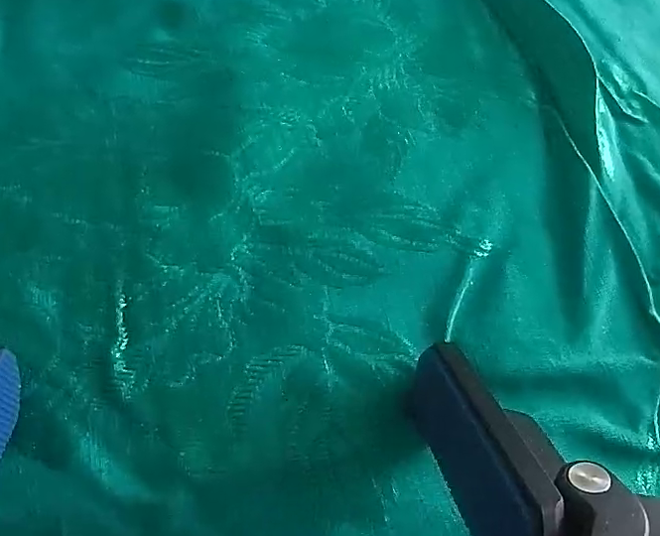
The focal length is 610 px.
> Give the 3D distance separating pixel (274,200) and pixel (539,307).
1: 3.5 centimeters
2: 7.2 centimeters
2
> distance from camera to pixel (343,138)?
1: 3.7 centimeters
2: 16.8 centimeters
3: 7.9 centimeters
2
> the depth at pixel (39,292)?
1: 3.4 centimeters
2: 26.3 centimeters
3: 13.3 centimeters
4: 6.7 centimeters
3
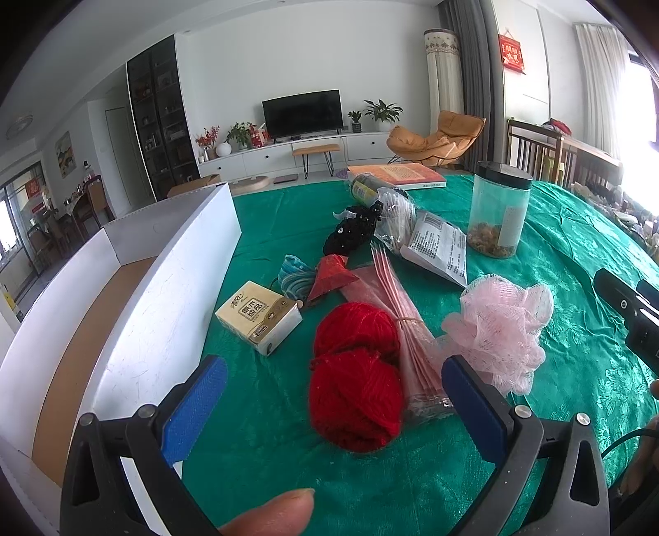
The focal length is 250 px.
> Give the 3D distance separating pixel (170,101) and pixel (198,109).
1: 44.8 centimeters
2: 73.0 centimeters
1
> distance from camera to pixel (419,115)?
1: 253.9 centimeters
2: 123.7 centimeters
1
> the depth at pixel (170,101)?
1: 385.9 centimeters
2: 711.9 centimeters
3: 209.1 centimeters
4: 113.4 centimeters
3
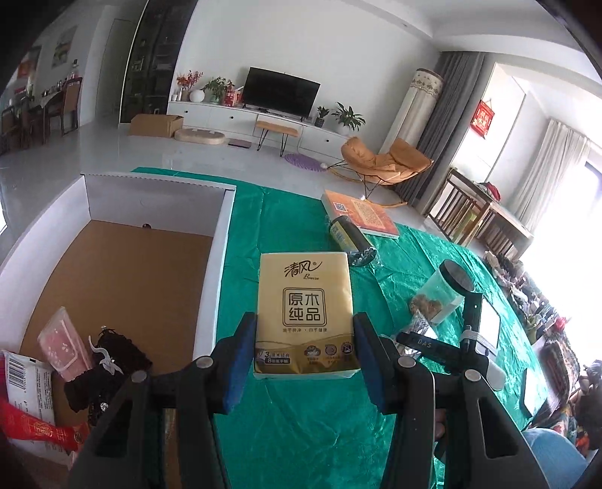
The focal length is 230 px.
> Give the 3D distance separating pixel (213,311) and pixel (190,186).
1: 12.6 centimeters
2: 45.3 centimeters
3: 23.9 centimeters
3
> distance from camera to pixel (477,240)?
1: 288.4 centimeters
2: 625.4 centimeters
1
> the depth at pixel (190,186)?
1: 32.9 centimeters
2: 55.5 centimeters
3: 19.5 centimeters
1
